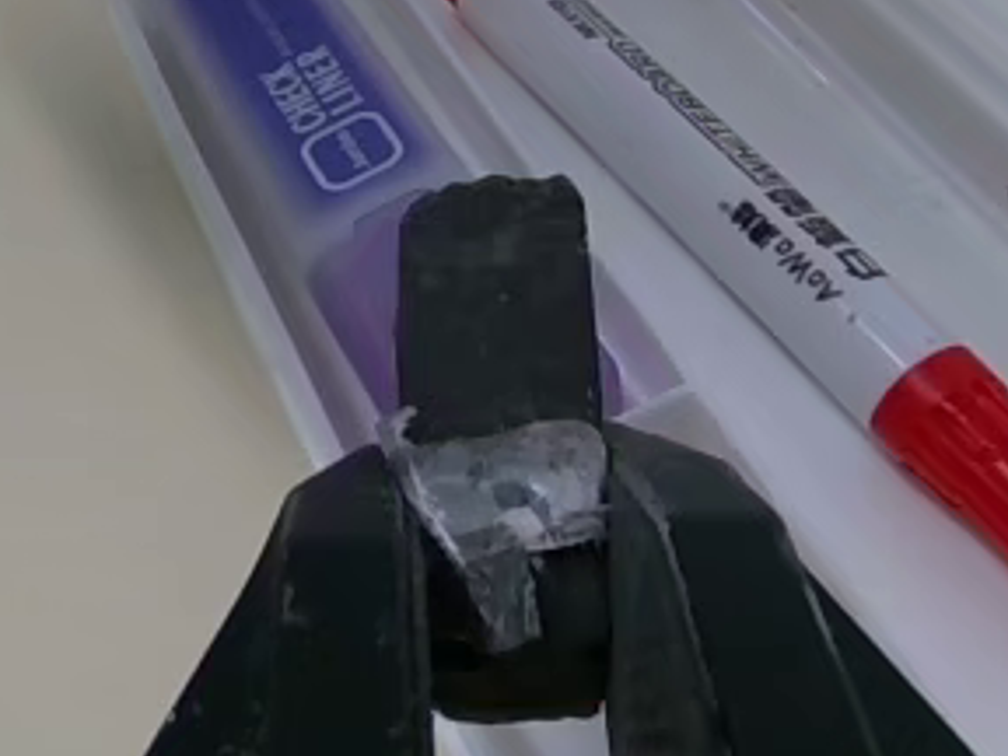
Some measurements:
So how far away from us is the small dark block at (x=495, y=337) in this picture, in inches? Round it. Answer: 4 in
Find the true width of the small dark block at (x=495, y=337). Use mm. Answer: 14 mm
